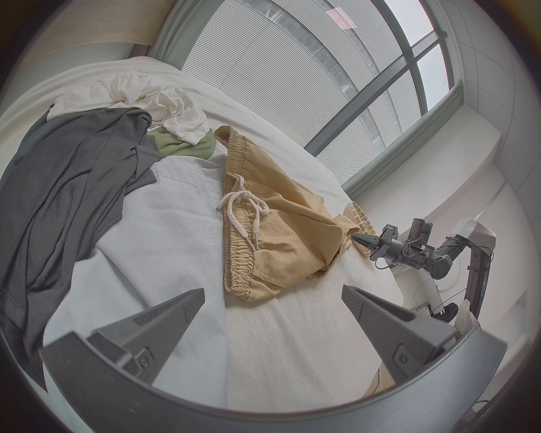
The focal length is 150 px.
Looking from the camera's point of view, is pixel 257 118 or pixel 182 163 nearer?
pixel 182 163

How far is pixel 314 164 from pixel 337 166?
71.4 cm

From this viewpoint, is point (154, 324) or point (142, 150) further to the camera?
point (142, 150)

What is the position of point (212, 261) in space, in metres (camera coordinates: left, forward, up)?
(0.066, 0.157, -0.051)

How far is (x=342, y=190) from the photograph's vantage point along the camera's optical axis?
126.3 cm

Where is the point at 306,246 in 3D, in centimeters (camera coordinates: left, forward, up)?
(-6.0, 23.5, -4.9)

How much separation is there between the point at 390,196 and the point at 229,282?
2245 millimetres

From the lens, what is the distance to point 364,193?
183.6cm

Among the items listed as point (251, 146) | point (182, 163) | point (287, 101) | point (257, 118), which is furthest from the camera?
point (287, 101)

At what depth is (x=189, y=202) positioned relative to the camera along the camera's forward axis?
0.545 ft

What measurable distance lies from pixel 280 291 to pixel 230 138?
9.95 inches

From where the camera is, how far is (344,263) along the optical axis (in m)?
0.39

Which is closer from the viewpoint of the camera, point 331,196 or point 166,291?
point 166,291

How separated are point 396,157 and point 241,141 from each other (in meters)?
2.14

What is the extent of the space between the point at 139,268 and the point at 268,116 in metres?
1.34

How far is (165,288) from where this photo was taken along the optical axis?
0.320ft

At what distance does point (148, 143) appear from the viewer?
161 mm

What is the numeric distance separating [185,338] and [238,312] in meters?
0.07

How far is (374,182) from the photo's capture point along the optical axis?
1.69 metres

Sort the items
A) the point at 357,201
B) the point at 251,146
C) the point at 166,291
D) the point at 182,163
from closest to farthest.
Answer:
the point at 166,291 < the point at 182,163 < the point at 251,146 < the point at 357,201

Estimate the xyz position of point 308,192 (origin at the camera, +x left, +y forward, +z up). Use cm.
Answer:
(-14.0, 51.7, 8.8)

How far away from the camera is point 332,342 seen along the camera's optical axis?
195 mm

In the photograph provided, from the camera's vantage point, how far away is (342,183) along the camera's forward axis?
178.9 cm
